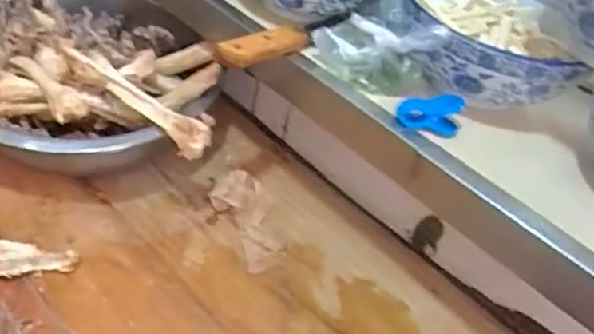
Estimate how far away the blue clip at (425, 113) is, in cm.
56.4
